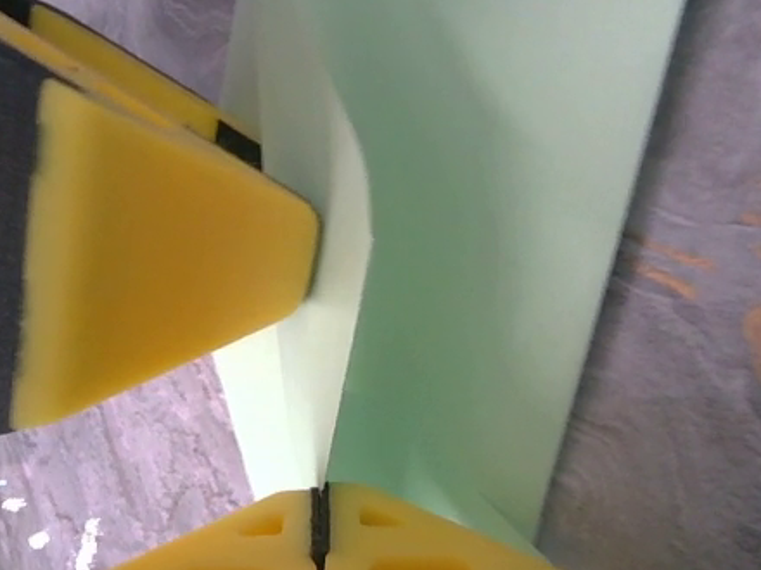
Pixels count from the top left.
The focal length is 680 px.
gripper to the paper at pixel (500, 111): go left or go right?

Right

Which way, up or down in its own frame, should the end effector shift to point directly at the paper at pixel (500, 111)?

Up

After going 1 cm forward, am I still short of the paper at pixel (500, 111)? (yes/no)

Yes

